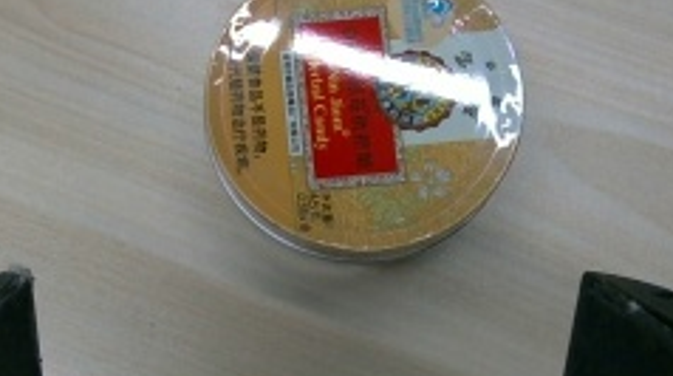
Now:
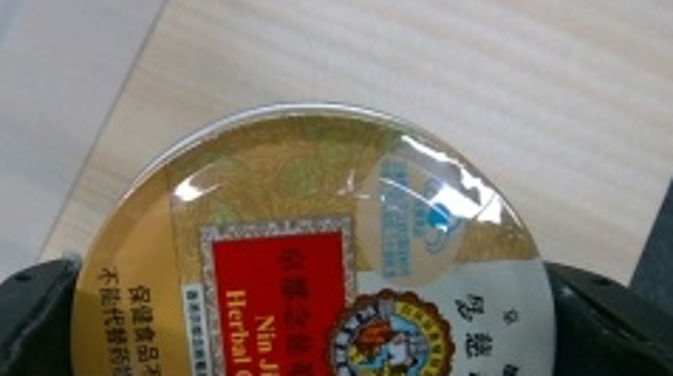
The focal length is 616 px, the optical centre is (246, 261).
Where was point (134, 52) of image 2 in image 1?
out of view
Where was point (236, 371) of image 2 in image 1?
moved
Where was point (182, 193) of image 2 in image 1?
moved
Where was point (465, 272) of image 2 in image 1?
moved
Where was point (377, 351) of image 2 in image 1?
moved
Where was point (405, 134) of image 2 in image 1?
moved
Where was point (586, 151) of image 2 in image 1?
out of view
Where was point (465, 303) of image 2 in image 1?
moved
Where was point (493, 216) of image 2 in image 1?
moved
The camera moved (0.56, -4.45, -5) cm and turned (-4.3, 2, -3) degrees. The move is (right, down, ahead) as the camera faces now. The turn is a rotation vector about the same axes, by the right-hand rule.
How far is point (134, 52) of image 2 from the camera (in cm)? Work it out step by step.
In image 1: out of view, so can't triangulate
Depth by eye ≈ 21.2 cm
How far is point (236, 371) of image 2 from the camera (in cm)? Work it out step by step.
In image 1: it moved, so can't triangulate
Depth by eye ≈ 7.8 cm
